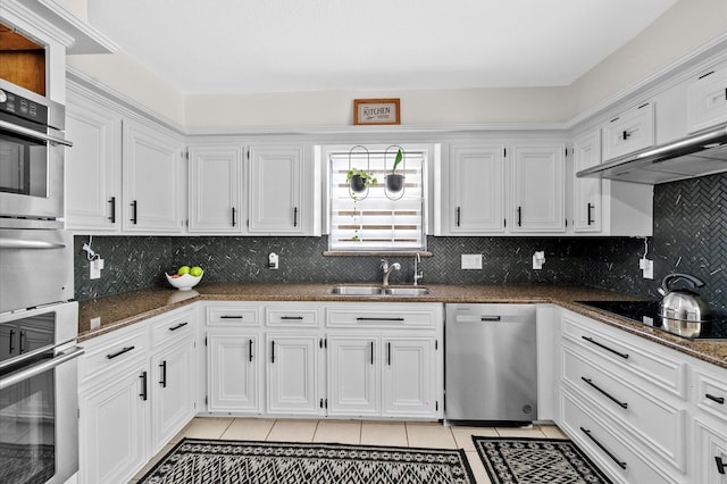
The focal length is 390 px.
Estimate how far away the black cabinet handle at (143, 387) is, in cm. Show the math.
Opposite edges: (143, 371), (143, 400)
Real size ≈ 16.1 cm
Size in pixels = 400 − 371 = 29 px
Distance from the camera = focal length × real size ÷ size in pixels = 390 × 16.1 ÷ 29 = 216.5 cm
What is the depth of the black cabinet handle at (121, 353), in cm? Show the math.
Opposite edges: (106, 358), (134, 346)
Real size ≈ 15.2 cm
Size in pixels = √((134 − 106)² + (358 − 346)²) = 30 px
Distance from the camera = focal length × real size ÷ size in pixels = 390 × 15.2 ÷ 30 = 197.6 cm
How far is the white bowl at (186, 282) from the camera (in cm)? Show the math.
Opposite edges: (165, 276), (202, 277)
Real size ≈ 28.7 cm
Size in pixels = √((202 − 165)² + (277 − 276)²) = 37 px
Distance from the camera = focal length × real size ÷ size in pixels = 390 × 28.7 ÷ 37 = 302.5 cm
